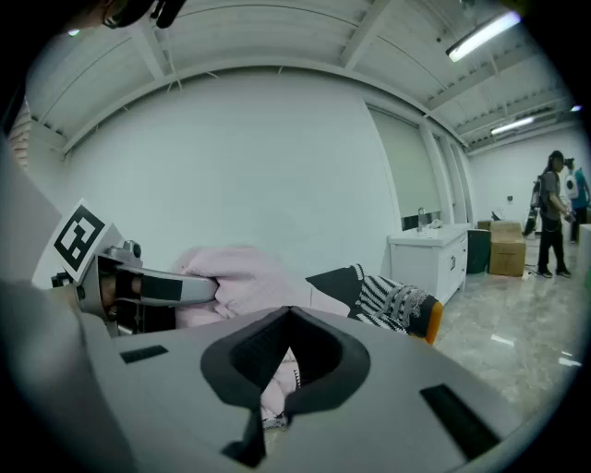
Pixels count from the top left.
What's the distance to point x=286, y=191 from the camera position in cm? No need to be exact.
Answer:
The depth is 94 centimetres.
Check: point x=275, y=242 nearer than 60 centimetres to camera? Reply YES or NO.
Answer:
NO
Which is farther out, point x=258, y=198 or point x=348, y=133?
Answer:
Point x=348, y=133 is deeper.
